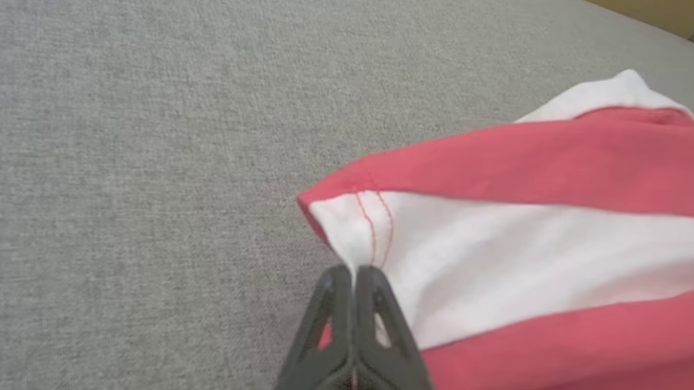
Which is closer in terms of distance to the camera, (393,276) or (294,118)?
(393,276)

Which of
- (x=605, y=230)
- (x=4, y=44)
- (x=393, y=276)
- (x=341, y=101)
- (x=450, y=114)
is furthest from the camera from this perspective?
(x=450, y=114)

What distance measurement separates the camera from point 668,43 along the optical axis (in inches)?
18.63

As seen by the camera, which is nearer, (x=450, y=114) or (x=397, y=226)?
(x=397, y=226)

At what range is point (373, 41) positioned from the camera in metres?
0.242

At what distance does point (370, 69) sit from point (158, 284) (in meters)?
0.135

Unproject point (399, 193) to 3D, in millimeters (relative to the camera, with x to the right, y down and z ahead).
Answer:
(13, 0, 123)

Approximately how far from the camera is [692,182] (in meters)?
0.151

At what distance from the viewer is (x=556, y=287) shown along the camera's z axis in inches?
4.80

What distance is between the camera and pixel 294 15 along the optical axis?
23.0 centimetres

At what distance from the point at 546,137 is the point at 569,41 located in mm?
241

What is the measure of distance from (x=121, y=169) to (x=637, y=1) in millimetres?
651

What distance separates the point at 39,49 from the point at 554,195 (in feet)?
0.527

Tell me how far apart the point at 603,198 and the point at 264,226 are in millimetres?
98

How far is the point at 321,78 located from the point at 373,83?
24 mm

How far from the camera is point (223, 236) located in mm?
151

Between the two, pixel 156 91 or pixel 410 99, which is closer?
pixel 156 91

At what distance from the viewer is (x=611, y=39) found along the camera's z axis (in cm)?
39.5

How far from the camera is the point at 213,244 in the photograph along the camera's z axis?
0.487 ft

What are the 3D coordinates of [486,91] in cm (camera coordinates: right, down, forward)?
(6.9, -5.0, 25.6)

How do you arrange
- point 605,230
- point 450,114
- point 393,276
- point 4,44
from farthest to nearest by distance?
point 450,114 → point 4,44 → point 605,230 → point 393,276

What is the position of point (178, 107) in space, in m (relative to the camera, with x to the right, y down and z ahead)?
(-0.055, -0.029, 0.172)

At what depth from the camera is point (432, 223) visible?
123 millimetres
